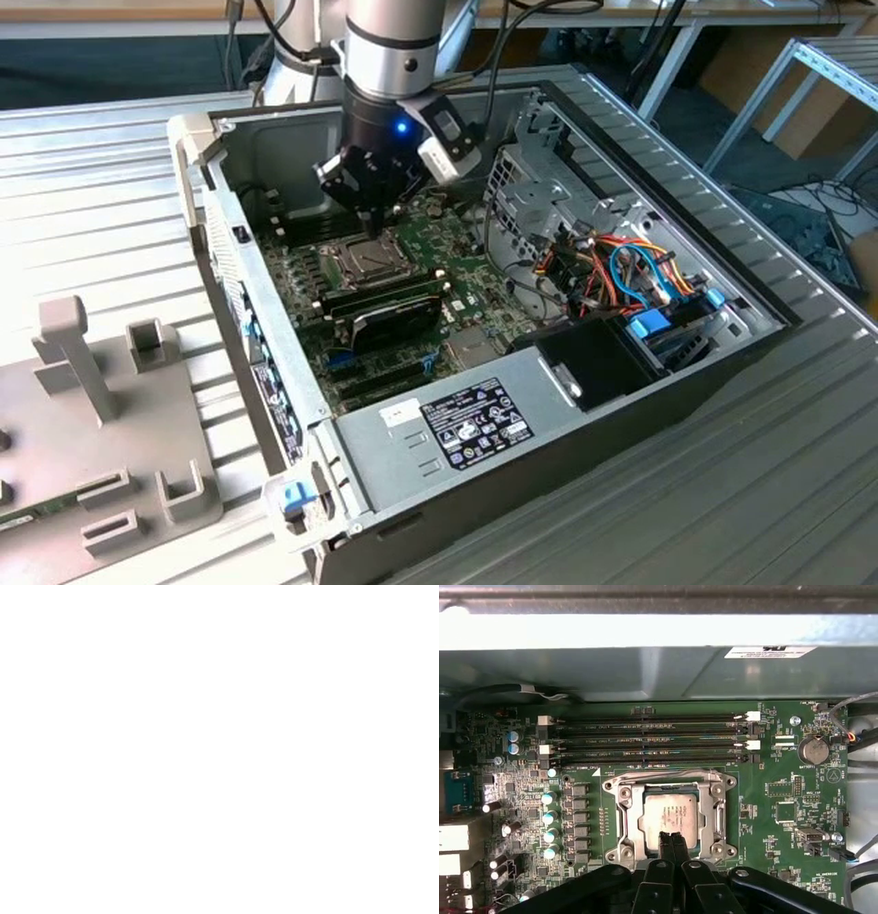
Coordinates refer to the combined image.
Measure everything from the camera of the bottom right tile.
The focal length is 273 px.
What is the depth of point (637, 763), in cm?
21.0
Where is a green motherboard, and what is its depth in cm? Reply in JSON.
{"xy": [782, 791], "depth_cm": 21.8}
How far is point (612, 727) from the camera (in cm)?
20.8
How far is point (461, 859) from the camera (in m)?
0.184
